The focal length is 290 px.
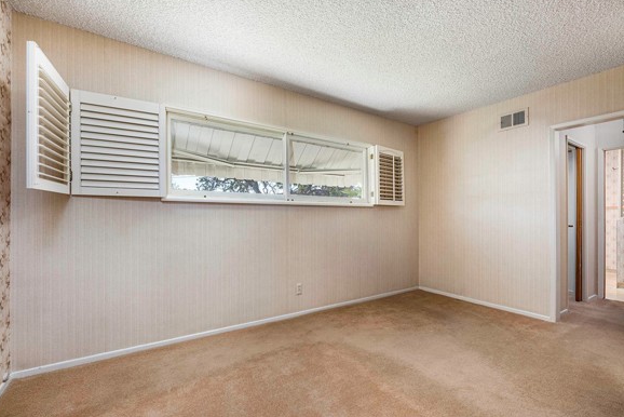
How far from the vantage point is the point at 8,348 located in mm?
1824

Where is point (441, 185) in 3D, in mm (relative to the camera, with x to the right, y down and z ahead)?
(1854, -330, 4319)

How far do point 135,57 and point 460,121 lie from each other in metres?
3.87

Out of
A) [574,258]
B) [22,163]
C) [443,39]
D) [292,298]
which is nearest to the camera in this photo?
[22,163]

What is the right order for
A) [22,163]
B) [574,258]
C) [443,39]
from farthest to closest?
1. [574,258]
2. [443,39]
3. [22,163]

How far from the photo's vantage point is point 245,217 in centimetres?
288

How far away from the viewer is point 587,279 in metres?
3.97

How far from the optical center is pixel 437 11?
81.1 inches

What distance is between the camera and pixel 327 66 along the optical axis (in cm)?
276

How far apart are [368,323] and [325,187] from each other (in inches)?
63.7

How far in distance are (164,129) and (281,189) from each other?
1.26m

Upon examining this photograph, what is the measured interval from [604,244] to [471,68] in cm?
321

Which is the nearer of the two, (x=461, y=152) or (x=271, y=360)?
(x=271, y=360)

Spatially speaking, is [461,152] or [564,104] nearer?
[564,104]

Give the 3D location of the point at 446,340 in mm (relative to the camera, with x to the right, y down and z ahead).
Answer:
(1193, 1184, 2626)

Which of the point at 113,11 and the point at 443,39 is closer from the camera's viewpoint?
the point at 113,11

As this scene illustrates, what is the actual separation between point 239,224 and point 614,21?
328 centimetres

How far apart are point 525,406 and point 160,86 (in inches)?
135

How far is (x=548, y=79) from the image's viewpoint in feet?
10.2

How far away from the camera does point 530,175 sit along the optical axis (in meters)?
3.41

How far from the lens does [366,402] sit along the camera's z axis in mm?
1703

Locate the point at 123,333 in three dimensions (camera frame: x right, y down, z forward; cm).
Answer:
(-151, 100, 223)

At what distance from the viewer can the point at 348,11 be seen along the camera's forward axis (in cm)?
204
